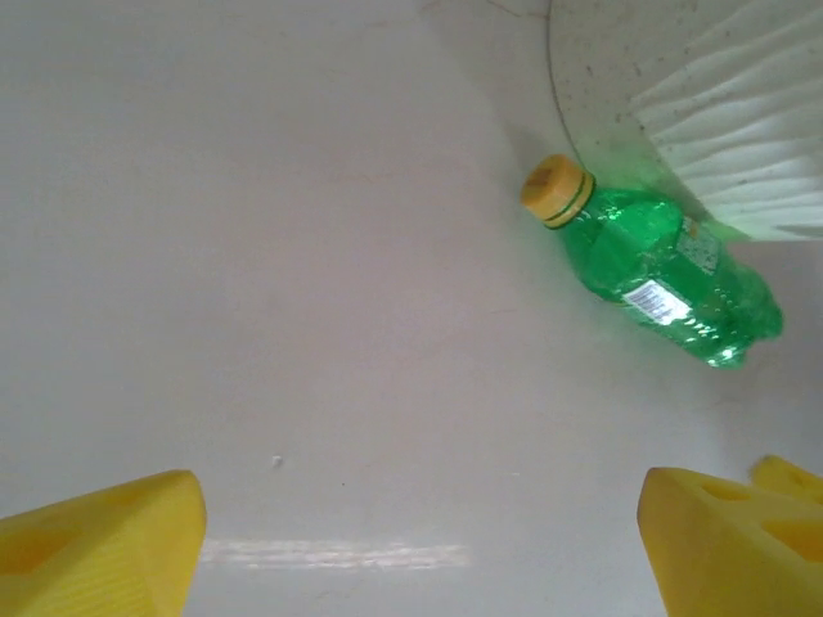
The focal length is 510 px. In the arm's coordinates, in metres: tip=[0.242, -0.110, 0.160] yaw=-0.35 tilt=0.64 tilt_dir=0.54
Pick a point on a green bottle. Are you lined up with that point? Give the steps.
Green bottle: at (662, 275)
Going straight down, the gripper lands at: (285, 398)
Error right in the image ≈ 0.165 m
Error up in the image ≈ 0.053 m
Image right, in the arm's axes = (cos(yaw), sin(yaw)) = (cos(-0.35), sin(-0.35)) = (0.939, -0.343)
Image up, in the arm's axes = (-sin(yaw), cos(yaw)) = (0.343, 0.939)
Move = error right × image right + error up × image up = 0.165 × (0.939, -0.343) + 0.053 × (0.343, 0.939) = (0.173, -0.007) m
Target = tip + move = (0.242, -0.110) + (0.173, -0.007) = (0.415, -0.117) m
Length of the move = √(0.173² + (-0.007)²) = 0.173 m
Lined up (within 0.02 m)? 0.173 ≥ 0.02, so no
